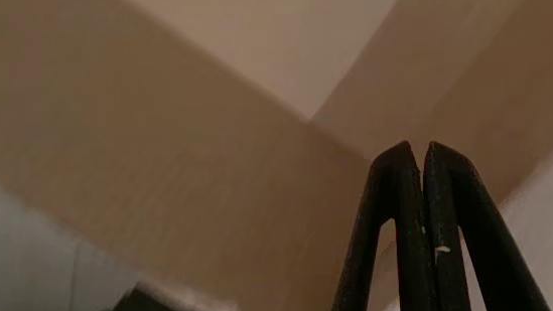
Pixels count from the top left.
excess range of the surface at (271, 35) relative to the surface at (90, 107) = 0.049 m.
the surface at (273, 222) camera distance = 0.240 m.
the surface at (297, 195) range from camera = 0.254 m.
